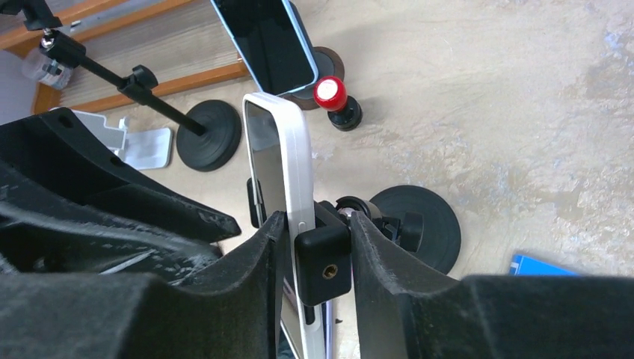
Align with the phone at <260, 22>: left or right?

left

How far away from the fingertips is the red knob at <329, 93> in mm? Digits only.

229

How far away along the pointing direction is the phone at <260, 22> from the gripper fingertips in mm? Digits only.

271

